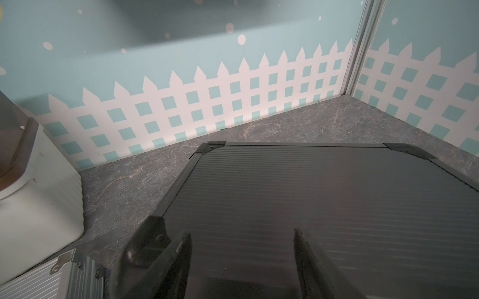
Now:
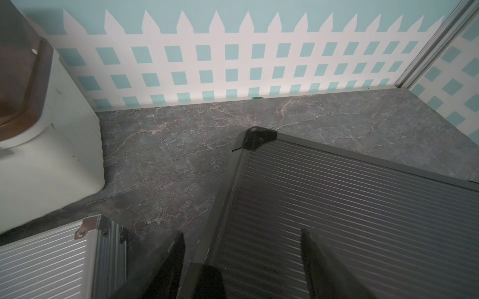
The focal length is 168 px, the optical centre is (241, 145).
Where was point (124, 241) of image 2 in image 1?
[101, 277]
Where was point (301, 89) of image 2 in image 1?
[261, 114]
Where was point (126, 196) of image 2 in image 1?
[104, 237]
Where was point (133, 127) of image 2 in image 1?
[113, 176]
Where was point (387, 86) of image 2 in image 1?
[333, 96]
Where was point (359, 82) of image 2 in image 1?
[309, 98]
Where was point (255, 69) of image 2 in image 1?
[216, 107]
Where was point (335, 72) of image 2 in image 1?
[285, 95]
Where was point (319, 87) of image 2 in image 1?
[277, 109]
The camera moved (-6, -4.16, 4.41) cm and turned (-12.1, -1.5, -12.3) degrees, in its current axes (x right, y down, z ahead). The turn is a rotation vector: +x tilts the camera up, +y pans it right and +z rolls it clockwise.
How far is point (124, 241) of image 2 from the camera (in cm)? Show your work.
Same point in image 1: (101, 277)
Lens distortion: small, but non-square pixels can throw off triangulation
Depth by eye ≈ 21.2 cm
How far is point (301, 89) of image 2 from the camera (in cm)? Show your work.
Same point in image 1: (261, 114)
Lens distortion: small
Corrected for the turn = (261, 114) rotated by (12.1, 1.5, 12.3) degrees = (277, 81)
Parallax in x = 277 − 301 = -24 px
Pixels from centre = 277 − 241 = 36 px
Depth = (focal length × move right − pixels from centre × move ahead) / parallax = (168 × (-6) − 36 × 4.41) / (-24) = (-1008 − 158.76) / (-24) = -1166.76 / (-24) = 48.6 cm
